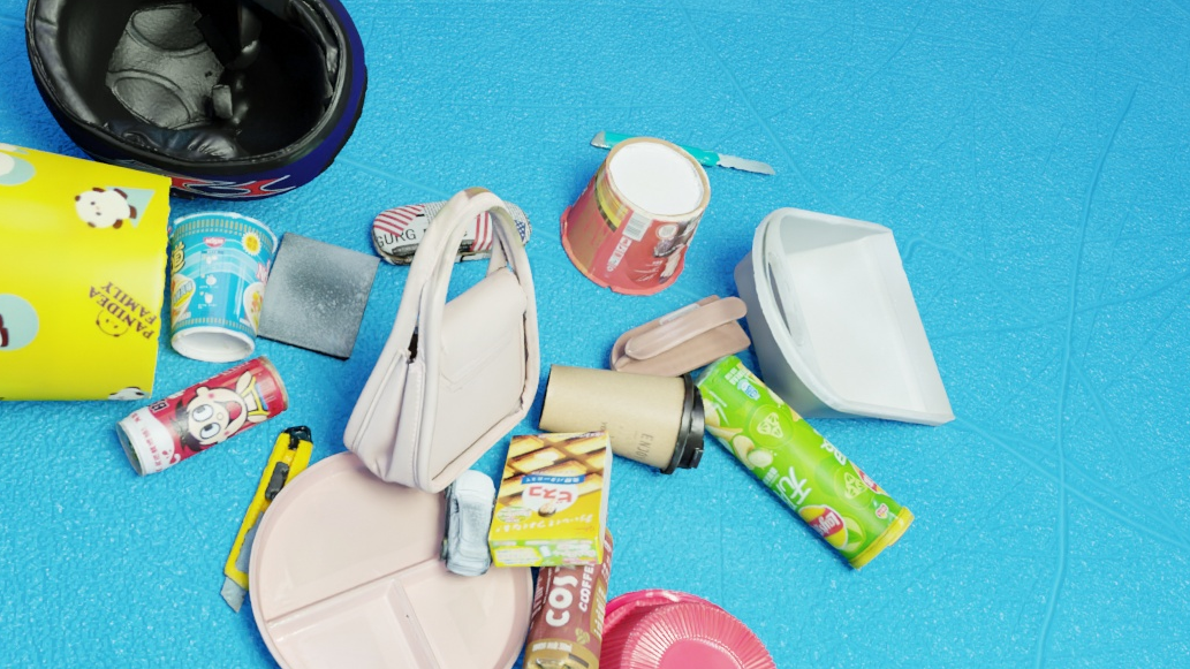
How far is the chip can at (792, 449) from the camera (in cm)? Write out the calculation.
Opposite edges: (699, 375), (890, 544)
Real size across the line of sight ≈ 23.5 cm
Size in the image = √((890 - 699)² + (544 - 375)²) = 255 px
Focal length ≈ 1060 px
Distance = focal length × real size / size in the image = 1060 × 23.5 / 255 = 97.7 cm
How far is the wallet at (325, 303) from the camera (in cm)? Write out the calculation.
Opposite edges: (330, 243), (301, 348)
Real size across the line of sight ≈ 10.1 cm
Size in the image = √((330 - 301)² + (348 - 243)²) = 109 px
Distance = focal length × real size / size in the image = 1060 × 10.1 / 109 = 98.2 cm
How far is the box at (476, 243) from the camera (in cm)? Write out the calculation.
Opposite edges: (371, 236), (531, 226)
Real size across the line of sight ≈ 16.0 cm
Size in the image = √((531 - 371)² + (236 - 226)²) = 160 px
Distance = focal length × real size / size in the image = 1060 × 16.0 / 160 = 106.0 cm
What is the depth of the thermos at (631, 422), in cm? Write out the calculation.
Opposite edges: (541, 413), (704, 428)
Real size across the line of sight ≈ 14.7 cm
Size in the image = √((704 - 541)² + (428 - 413)²) = 164 px
Distance = focal length × real size / size in the image = 1060 × 14.7 / 164 = 95.0 cm
